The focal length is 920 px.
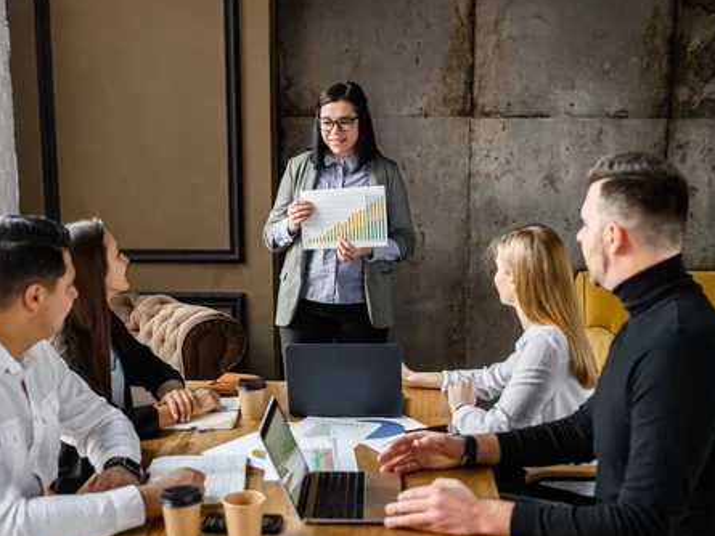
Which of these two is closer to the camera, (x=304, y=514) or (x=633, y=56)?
(x=304, y=514)

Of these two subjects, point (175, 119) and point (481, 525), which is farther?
point (175, 119)

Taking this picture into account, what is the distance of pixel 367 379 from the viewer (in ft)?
7.81

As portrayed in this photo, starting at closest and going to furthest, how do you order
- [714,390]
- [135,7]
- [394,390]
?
[714,390]
[394,390]
[135,7]

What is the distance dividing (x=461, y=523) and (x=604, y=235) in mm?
621

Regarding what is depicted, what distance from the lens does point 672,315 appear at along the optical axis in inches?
67.3

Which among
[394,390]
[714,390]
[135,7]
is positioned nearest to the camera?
[714,390]

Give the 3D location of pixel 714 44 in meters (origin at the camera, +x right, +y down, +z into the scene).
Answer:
(1.77, -1.11, 4.66)

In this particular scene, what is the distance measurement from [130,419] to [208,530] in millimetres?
664

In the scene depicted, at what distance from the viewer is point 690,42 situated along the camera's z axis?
4.67 metres

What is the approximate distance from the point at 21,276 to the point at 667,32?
12.5ft

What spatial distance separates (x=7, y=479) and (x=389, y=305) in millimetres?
2316

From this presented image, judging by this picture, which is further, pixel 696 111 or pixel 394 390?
pixel 696 111

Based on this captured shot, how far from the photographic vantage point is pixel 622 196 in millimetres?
1783

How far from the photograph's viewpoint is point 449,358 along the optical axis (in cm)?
496

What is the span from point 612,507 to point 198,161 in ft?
10.6

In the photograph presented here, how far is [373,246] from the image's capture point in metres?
3.60

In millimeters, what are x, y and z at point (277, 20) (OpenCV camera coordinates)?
(-409, -1262, 4670)

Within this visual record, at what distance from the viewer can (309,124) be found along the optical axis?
4746 mm

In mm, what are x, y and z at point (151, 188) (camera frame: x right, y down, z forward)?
(-1023, -396, 4526)

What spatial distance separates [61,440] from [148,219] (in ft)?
7.81

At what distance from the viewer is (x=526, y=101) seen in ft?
15.5

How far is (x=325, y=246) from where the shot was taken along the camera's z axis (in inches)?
141
